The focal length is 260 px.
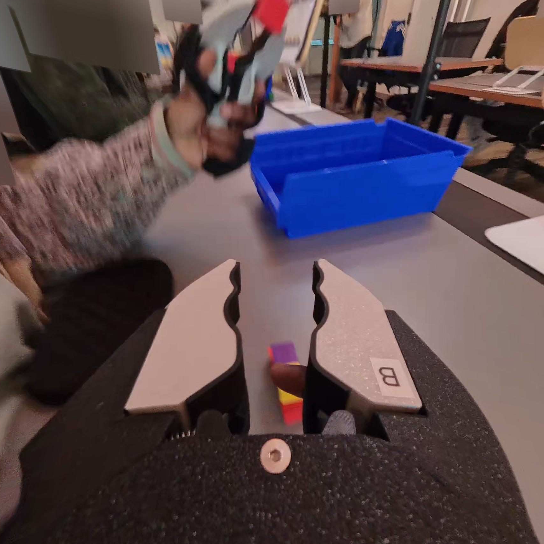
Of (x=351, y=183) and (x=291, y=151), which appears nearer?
(x=351, y=183)

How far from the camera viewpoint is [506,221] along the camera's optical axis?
39.9 cm

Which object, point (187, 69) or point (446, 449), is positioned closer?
point (446, 449)

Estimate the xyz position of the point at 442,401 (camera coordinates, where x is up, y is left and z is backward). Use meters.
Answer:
(-0.033, -0.043, -0.062)

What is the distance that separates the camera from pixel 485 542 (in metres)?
0.038

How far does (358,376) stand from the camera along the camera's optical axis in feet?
0.224

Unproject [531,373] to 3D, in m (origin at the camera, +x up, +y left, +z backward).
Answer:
(-0.092, -0.234, -0.219)

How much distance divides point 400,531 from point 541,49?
2.217 meters

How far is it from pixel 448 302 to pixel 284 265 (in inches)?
7.97

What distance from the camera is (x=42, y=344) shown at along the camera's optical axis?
25.7 cm

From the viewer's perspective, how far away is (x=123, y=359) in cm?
7.4

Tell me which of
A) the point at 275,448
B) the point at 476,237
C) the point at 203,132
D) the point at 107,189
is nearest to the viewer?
the point at 275,448

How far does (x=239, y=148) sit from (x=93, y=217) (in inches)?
7.56

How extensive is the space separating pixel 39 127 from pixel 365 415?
3.687 ft

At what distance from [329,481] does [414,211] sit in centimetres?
46.5

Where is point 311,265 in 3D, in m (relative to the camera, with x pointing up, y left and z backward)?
(0.008, -0.055, -0.351)

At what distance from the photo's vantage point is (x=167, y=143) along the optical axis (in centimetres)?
28.8

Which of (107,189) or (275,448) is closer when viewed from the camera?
(275,448)

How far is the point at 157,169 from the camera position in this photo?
30.0 cm

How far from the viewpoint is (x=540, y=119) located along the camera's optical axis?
124.9 cm

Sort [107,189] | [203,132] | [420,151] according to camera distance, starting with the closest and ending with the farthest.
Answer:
[203,132], [107,189], [420,151]

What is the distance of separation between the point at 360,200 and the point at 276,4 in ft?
0.802

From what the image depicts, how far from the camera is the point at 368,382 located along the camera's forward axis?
67 millimetres
